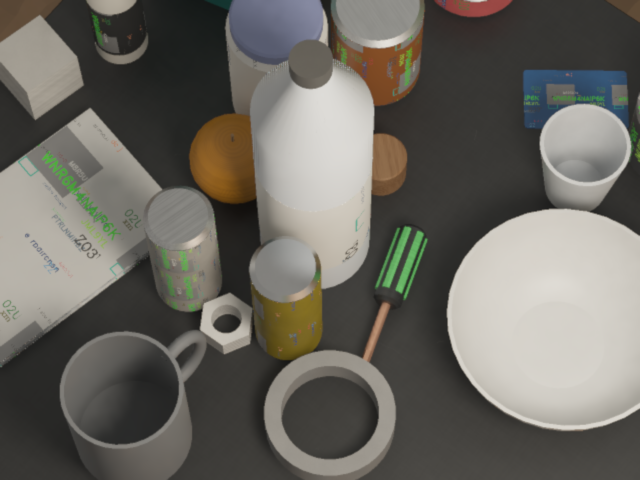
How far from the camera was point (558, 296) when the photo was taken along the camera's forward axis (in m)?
1.720

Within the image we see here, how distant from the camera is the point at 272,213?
5.319ft

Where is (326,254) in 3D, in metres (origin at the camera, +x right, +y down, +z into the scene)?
(0.005, 0.011, 1.665)

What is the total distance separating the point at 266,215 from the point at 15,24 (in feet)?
3.376

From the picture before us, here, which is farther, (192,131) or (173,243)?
(192,131)

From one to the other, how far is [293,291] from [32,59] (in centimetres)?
33.0

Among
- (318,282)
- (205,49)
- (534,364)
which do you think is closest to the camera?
(318,282)

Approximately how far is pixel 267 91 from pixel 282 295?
162mm

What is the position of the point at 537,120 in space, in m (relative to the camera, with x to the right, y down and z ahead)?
(0.180, -0.099, 1.785)

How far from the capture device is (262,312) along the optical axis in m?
1.624

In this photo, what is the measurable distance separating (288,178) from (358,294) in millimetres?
212

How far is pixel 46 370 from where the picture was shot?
1704 millimetres

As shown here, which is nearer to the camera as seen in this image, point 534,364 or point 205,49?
point 534,364

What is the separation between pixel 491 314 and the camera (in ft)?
5.597

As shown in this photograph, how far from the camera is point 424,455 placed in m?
1.675

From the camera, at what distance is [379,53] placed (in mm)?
1703

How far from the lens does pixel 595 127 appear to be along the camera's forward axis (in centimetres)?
172.3

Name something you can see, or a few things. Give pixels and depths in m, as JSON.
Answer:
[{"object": "screwdriver", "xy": [396, 277], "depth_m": 1.707}]
